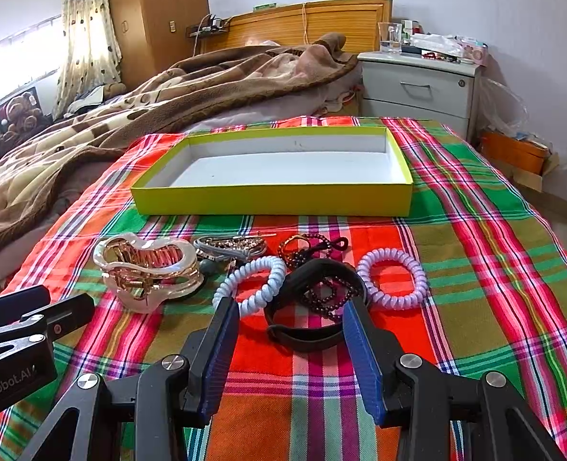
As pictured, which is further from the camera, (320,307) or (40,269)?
(40,269)

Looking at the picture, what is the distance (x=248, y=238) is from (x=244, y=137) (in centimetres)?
20.1

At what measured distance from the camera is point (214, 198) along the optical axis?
0.270m

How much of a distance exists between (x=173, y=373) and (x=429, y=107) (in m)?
0.995

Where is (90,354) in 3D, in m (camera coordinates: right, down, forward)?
(-0.138, 0.088, 0.164)

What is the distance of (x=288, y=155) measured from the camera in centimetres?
37.4

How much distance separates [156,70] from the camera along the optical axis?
1732 millimetres

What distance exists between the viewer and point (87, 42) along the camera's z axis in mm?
1719

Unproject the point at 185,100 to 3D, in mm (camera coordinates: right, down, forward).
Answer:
(-250, -331, 673)

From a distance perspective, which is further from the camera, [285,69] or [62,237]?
[285,69]

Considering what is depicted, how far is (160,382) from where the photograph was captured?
0.221ft

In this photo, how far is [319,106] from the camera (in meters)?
0.863

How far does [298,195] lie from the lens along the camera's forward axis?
258mm

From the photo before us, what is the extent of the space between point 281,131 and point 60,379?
0.366 meters

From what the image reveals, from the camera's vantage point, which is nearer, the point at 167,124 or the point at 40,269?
the point at 40,269

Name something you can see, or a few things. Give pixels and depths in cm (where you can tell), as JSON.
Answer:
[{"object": "empty yellow-green box", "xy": [272, 197], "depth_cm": 26.3}, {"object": "grey nightstand", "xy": [421, 89], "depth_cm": 79.7}, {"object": "beaded bracelet", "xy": [310, 243]}, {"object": "plaid cloth", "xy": [506, 245], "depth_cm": 20.6}, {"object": "lilac coil tie", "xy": [392, 279]}, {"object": "black band", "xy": [314, 307]}]

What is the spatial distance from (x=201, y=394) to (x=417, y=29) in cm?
147.8

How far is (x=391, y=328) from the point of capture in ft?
0.549
